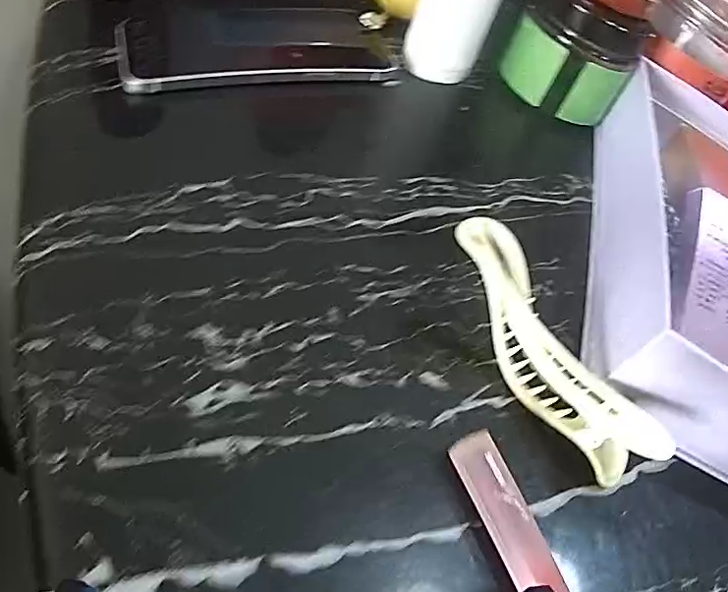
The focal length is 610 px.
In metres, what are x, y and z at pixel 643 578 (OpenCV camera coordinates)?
(0.111, 0.101, 0.195)

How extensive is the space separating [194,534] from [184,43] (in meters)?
0.251

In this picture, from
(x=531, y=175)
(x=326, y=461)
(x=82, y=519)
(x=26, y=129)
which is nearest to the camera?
(x=82, y=519)

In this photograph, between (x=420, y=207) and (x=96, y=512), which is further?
(x=420, y=207)

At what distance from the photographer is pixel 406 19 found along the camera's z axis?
356 millimetres

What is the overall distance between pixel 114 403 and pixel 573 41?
0.953ft

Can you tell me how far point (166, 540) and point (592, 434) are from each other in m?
0.149

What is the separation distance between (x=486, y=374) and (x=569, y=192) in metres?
0.134

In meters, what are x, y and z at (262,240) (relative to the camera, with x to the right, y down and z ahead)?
(-0.039, -0.022, 0.235)

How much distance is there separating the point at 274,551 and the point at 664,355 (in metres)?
0.149

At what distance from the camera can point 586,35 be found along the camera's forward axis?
29.6 cm

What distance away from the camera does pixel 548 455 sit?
0.700ft

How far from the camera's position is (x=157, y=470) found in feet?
0.571

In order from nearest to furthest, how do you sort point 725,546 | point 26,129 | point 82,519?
1. point 82,519
2. point 725,546
3. point 26,129

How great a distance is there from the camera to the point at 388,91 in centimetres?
31.6

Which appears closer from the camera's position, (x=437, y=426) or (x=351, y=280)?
(x=437, y=426)

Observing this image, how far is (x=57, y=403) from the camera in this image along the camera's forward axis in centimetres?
17.8

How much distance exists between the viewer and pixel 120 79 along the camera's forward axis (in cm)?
27.6

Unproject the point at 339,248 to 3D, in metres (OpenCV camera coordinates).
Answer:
(-0.010, -0.019, 0.242)

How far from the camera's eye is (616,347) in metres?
0.218

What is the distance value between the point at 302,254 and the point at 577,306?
0.124 m

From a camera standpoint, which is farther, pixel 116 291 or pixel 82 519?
pixel 116 291

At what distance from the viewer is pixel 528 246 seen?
27.4 cm
